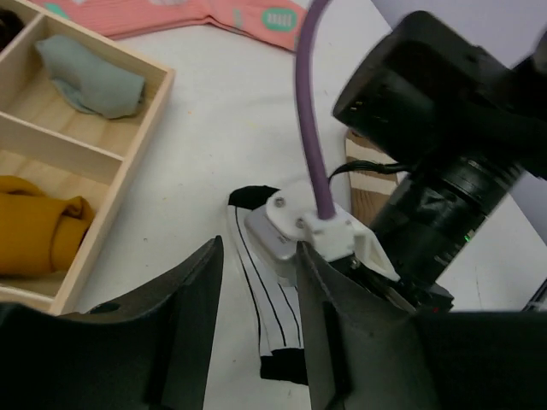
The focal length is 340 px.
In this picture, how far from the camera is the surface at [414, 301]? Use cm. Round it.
18 centimeters
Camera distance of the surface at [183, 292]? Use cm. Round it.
9 centimeters
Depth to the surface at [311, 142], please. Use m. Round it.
0.13 meters
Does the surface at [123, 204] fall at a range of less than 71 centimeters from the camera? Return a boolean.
True
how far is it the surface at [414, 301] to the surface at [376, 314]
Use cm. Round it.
13 centimeters
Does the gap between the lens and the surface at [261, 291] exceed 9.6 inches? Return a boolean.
True
